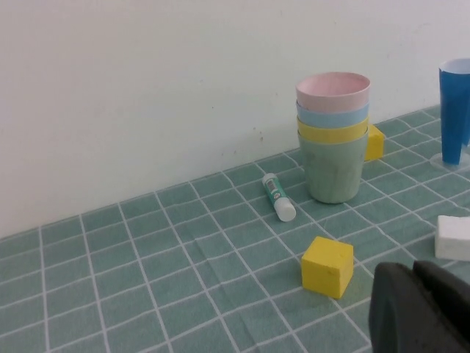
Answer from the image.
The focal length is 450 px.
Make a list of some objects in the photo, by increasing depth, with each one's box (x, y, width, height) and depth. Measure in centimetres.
yellow cube: [301, 237, 53, 62], 39.5 cm
white block: [435, 215, 35, 46], 43.0 cm
stacked plastic cups: [296, 72, 74, 132], 46.7 cm
blue cup: [297, 102, 72, 27], 48.6 cm
blue cup: [439, 58, 31, 107], 51.2 cm
green white tube: [262, 173, 34, 49], 51.9 cm
yellow cube: [365, 124, 20, 36], 60.8 cm

